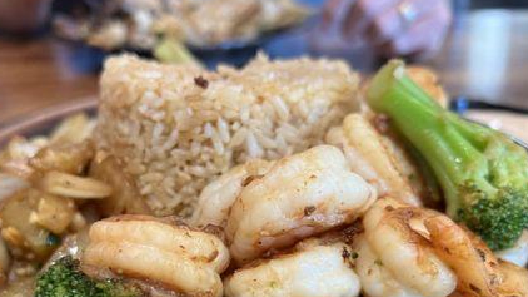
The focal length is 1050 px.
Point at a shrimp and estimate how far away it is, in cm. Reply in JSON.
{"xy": [432, 268], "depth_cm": 30.0}
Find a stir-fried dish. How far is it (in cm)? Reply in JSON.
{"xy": [238, 241], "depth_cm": 31.4}
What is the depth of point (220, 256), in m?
0.308
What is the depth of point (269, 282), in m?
0.303
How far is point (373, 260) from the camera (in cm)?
30.9
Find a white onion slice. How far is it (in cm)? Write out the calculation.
Position in the image: (74, 186)
Edges: (41, 181), (111, 191)
Apparent size = sqrt((111 - 41)^2 + (191 - 181)^2) = 71 px
Actual size: about 2.4 cm
Depth = focal length * actual size / apparent size = 1050 * 2.4 / 71 = 35.5 cm
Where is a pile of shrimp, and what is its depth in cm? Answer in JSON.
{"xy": [323, 246], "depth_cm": 31.2}
